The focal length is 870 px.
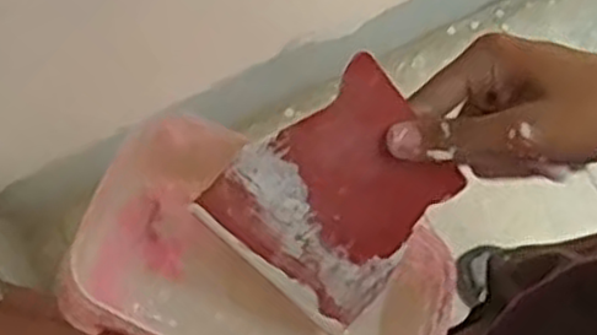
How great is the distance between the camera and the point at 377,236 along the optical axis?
0.440 meters

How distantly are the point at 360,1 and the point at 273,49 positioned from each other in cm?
14.8

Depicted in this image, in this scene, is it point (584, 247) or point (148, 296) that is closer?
point (148, 296)

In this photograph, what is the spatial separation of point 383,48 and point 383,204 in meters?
1.250

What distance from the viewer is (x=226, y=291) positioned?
477mm

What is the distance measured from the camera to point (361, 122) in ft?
1.315

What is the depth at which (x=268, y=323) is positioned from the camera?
0.477m

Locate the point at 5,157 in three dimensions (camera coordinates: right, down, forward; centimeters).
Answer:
(-42.1, -1.4, 122.1)

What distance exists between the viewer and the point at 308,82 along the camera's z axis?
1642mm

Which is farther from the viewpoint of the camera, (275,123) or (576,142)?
(275,123)

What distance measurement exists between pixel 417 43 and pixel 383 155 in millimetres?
1216

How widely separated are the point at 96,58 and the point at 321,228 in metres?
0.780

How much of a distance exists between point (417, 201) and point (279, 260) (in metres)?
0.077

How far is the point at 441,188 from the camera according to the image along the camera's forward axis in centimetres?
44.6

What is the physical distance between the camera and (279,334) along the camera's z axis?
47.6 centimetres

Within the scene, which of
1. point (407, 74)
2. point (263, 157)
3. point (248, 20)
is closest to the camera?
point (263, 157)

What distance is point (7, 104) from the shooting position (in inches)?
43.65

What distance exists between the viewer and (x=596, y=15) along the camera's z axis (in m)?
1.670

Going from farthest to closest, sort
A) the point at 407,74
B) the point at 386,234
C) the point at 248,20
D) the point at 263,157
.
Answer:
the point at 407,74 > the point at 248,20 > the point at 386,234 > the point at 263,157

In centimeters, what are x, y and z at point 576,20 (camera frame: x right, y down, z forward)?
(52.8, -28.2, 168.0)

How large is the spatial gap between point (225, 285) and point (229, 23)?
0.767 m

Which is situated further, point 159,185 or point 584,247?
point 584,247

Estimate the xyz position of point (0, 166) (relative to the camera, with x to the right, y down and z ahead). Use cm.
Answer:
(-43.0, -0.1, 122.5)
